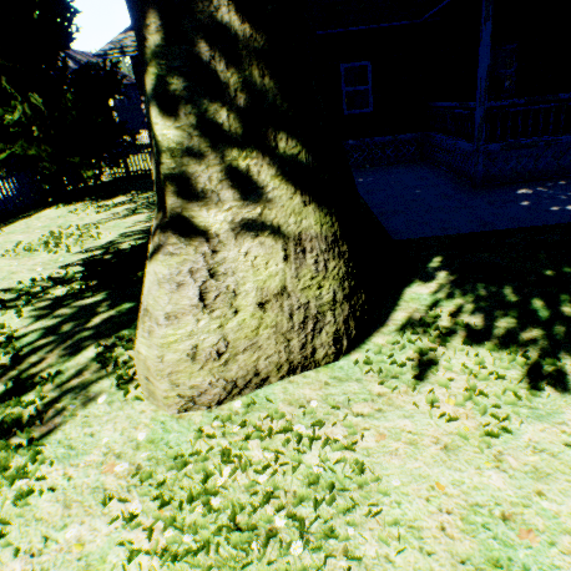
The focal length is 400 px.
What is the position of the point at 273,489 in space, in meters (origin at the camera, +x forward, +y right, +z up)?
(2.92, -0.07, -1.48)

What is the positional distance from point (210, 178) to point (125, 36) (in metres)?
14.0

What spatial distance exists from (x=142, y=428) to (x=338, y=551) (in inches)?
83.2

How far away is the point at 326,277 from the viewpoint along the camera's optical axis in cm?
396

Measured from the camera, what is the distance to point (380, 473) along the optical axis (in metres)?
2.92

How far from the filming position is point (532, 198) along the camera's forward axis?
8652 millimetres

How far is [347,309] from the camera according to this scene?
4.16m

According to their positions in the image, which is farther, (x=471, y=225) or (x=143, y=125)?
(x=143, y=125)

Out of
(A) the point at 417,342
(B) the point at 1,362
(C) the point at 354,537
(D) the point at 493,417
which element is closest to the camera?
(C) the point at 354,537

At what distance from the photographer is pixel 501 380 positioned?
3.57 meters

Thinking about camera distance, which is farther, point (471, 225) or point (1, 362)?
point (471, 225)

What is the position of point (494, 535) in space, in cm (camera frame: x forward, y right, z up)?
(238, 130, -155)

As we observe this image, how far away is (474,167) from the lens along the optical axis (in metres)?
9.99

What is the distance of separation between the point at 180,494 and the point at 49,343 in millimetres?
3497

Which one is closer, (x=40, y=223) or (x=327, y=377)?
(x=327, y=377)

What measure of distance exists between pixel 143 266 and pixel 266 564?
20.4ft

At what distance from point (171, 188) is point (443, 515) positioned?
10.8 ft

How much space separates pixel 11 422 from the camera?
4041 mm

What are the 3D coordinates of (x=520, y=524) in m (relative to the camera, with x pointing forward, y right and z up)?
(2.41, 1.49, -1.51)

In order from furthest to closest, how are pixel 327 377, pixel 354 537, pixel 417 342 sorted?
pixel 417 342 → pixel 327 377 → pixel 354 537

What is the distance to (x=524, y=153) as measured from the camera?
384 inches

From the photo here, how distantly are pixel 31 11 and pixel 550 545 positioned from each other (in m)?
17.5

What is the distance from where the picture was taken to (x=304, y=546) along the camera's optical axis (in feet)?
8.25
